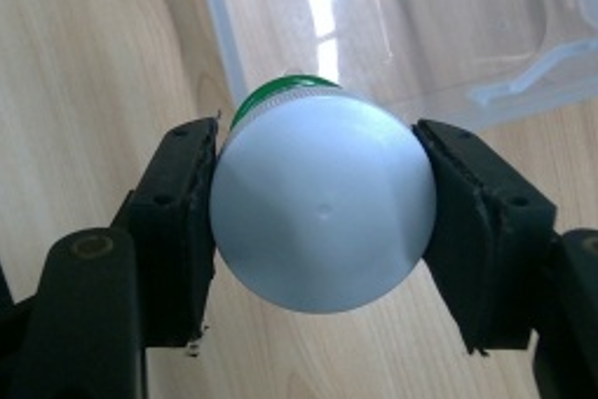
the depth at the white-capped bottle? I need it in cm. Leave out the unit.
9
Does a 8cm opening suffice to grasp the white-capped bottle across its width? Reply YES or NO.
YES
